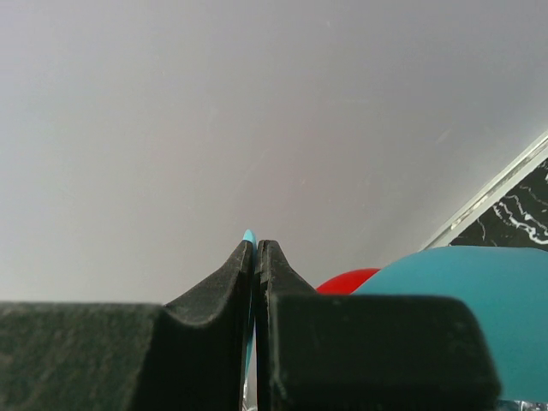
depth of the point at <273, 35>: 313 mm.
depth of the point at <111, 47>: 303 mm.
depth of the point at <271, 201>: 452 mm.
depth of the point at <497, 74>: 368 mm.
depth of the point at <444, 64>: 353 mm.
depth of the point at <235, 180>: 422 mm.
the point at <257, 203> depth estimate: 451 mm.
